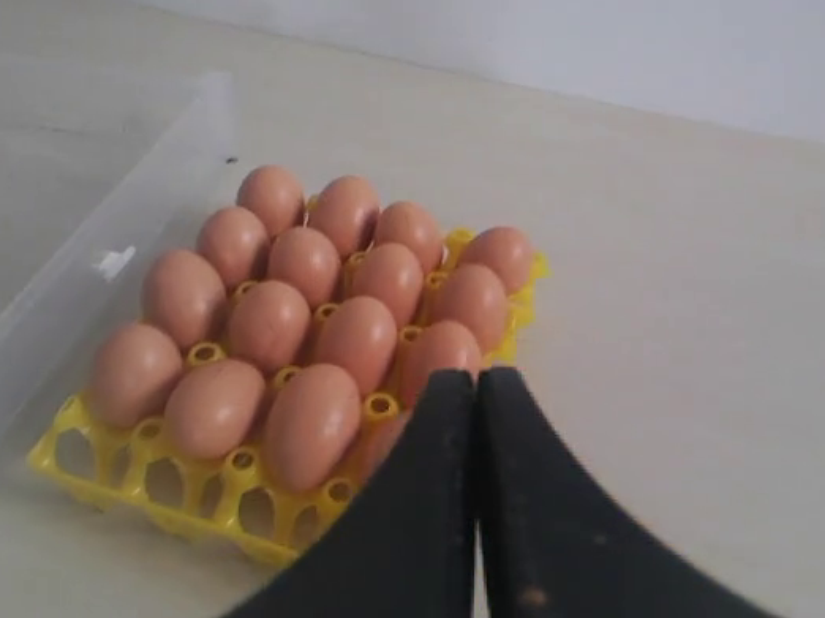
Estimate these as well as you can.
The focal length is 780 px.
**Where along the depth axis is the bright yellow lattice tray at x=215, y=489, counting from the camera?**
approximately 36.6 centimeters

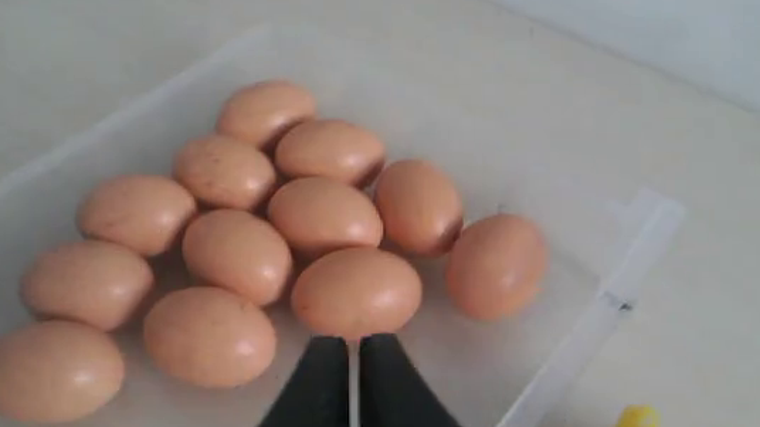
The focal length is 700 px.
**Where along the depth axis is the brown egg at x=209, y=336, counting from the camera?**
approximately 28.4 centimeters

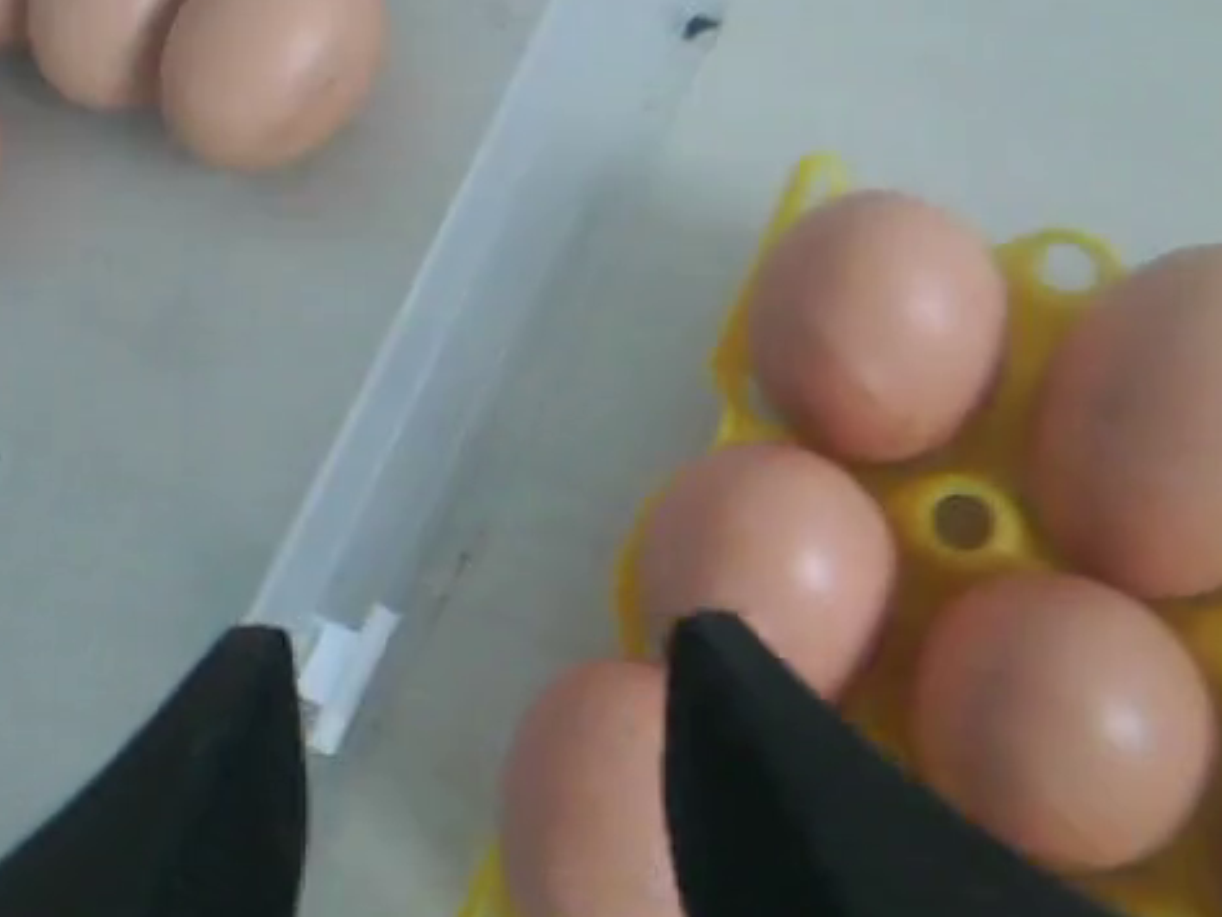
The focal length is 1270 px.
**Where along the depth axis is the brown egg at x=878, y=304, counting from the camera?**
approximately 20.2 centimeters

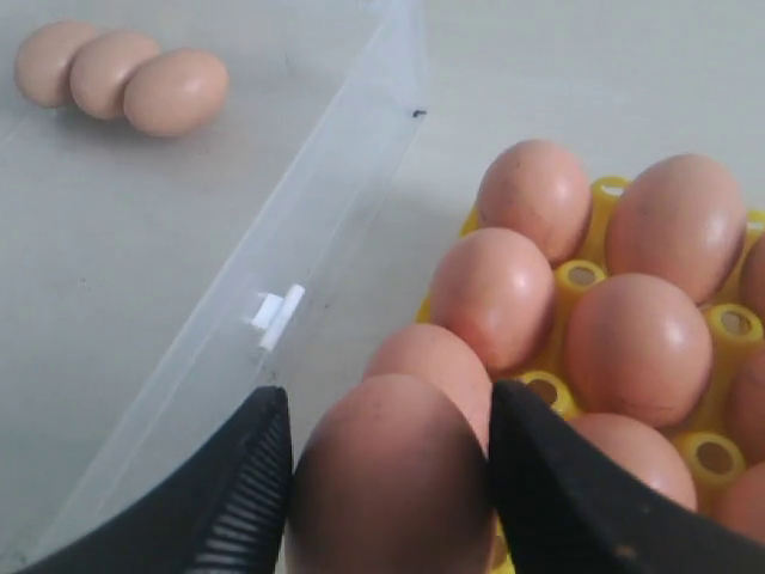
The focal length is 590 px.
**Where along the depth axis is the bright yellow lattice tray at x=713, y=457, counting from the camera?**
approximately 16.7 centimeters

